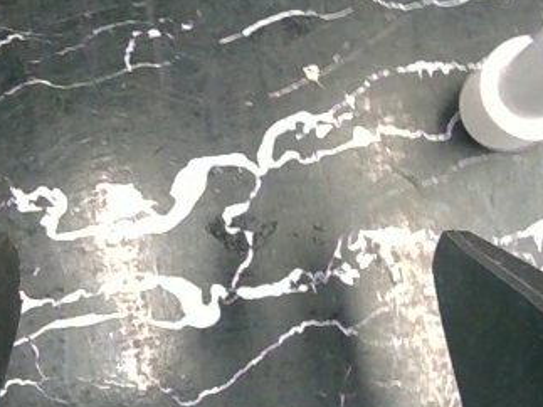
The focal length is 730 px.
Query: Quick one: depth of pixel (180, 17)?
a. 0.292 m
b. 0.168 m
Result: a
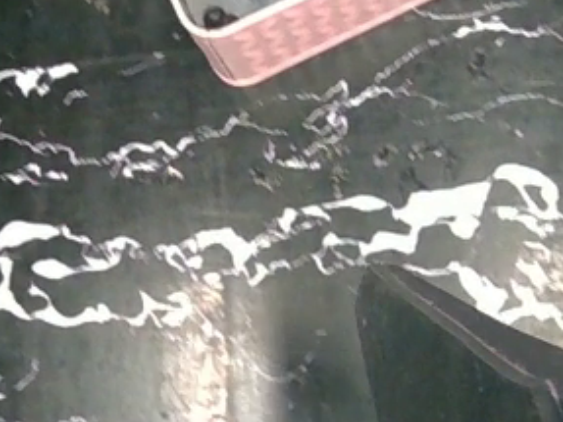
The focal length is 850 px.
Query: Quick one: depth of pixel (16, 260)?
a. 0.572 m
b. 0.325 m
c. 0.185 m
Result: b
